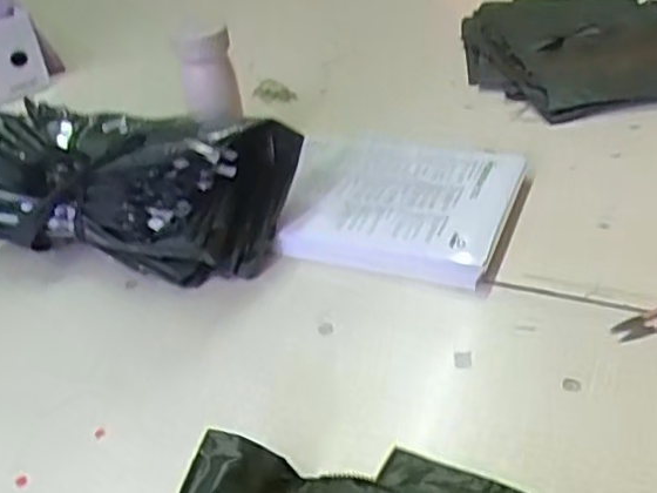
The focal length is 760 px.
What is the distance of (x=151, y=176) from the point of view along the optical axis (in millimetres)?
740

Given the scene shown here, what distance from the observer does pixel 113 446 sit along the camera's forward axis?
0.629 m

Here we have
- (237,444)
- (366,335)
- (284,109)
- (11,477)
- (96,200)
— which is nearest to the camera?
(237,444)

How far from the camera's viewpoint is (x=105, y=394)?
67.5cm

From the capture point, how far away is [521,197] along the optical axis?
0.860 meters

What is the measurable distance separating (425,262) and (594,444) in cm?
23.5

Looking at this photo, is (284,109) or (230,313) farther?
(284,109)

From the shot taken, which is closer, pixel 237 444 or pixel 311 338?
pixel 237 444

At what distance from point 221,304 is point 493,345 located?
266 millimetres

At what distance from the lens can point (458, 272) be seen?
0.727m

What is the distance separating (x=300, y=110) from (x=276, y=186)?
1.142 ft

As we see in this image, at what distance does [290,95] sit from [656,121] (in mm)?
507

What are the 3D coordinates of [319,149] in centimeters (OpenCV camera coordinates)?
(-1.1, -12.4, 97.6)

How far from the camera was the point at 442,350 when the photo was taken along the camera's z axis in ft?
2.164

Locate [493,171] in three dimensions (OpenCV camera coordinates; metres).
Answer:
(0.191, -0.086, 0.880)

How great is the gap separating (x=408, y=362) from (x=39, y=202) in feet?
1.357

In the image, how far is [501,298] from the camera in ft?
2.336

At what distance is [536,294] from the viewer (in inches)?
27.80

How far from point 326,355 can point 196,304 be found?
0.154 m

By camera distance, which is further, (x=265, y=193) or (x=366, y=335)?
(x=265, y=193)

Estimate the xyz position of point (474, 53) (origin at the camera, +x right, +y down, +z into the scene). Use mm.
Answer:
(217, -287, 1129)

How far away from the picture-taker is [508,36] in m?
1.135

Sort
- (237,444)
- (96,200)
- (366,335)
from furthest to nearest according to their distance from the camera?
1. (96,200)
2. (366,335)
3. (237,444)
